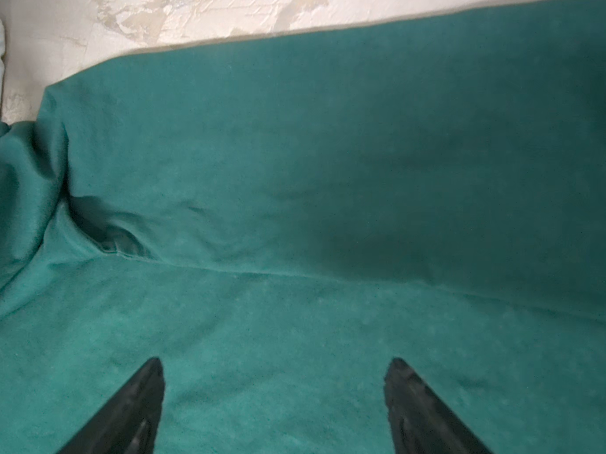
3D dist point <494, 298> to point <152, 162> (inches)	8
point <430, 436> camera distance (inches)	3
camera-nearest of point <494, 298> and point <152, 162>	point <494, 298>
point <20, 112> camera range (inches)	10
